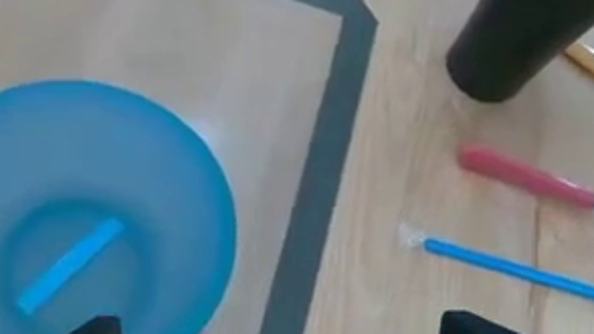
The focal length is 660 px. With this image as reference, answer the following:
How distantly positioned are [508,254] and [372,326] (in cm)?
11.2

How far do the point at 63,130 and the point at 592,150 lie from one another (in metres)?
0.379

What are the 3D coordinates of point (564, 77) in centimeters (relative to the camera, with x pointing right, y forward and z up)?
(20.4, 54.0, 6.7)

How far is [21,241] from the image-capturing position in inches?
14.51

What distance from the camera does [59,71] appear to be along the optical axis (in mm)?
431

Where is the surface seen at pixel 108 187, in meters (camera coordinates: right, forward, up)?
(-0.114, 0.384, -0.012)

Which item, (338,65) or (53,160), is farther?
(338,65)

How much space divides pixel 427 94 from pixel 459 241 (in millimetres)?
116

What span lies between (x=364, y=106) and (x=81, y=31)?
0.675 feet

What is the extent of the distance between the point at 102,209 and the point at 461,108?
0.271 m

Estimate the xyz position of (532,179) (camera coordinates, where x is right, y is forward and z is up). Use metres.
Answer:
(0.161, 0.475, -0.010)

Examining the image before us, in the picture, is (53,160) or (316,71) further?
(316,71)

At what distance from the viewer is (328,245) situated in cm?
42.0

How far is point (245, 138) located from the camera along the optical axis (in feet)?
1.452

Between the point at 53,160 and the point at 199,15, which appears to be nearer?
the point at 53,160

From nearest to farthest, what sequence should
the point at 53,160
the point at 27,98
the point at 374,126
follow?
the point at 27,98
the point at 53,160
the point at 374,126

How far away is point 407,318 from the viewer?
41.0 cm

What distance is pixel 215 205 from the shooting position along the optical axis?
359 millimetres

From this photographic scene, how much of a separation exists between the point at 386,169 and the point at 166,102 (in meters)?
0.156

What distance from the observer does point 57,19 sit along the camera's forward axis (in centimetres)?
45.0

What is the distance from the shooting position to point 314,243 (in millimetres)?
418

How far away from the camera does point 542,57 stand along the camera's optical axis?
463 mm

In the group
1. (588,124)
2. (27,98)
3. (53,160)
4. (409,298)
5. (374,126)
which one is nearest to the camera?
(27,98)
